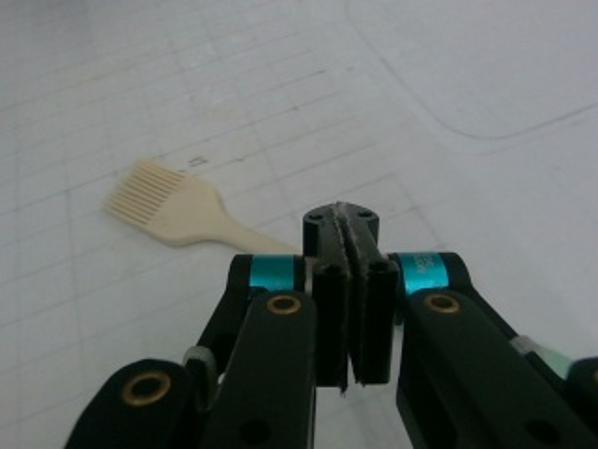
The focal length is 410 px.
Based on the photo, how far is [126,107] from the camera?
22.0 cm

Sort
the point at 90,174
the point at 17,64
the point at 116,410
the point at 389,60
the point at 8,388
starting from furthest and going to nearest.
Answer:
the point at 17,64, the point at 389,60, the point at 90,174, the point at 8,388, the point at 116,410

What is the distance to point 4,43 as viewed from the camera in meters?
0.267

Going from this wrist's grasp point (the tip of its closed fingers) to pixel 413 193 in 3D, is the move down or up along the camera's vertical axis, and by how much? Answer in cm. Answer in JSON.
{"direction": "up", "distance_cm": 1.9}

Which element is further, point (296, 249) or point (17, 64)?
point (17, 64)

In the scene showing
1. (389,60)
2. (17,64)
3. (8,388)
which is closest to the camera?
(8,388)

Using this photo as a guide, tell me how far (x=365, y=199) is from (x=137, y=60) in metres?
0.167

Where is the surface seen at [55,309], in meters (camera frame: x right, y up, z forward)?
(-0.098, -0.034, 0.161)

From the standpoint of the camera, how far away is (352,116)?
19.9 cm

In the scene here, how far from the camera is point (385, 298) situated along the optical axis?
0.074 meters

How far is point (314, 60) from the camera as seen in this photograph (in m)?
0.224

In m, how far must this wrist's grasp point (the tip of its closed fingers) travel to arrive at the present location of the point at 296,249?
0.053

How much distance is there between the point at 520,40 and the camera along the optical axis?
216 millimetres

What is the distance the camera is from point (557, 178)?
6.66 inches

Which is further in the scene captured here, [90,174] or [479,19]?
[479,19]

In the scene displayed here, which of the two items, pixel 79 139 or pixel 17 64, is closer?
pixel 79 139

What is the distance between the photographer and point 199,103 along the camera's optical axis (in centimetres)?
21.5

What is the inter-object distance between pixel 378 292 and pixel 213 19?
0.789ft

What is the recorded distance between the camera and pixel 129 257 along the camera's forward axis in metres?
0.170

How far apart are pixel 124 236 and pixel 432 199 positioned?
133mm

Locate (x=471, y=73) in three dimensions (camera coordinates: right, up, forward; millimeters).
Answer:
(88, 77, 206)

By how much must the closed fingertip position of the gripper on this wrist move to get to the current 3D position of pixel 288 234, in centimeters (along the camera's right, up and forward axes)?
(-1.2, 0.2, 5.6)

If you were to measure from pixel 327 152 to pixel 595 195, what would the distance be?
11.1 centimetres

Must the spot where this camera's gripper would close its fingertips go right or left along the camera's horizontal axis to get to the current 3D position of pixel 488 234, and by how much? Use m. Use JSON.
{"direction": "right", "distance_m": 0.066}

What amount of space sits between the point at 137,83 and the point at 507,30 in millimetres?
208

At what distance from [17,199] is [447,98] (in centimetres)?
21.5

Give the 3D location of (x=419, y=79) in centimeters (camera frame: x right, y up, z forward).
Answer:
(6.2, 7.4, 20.8)
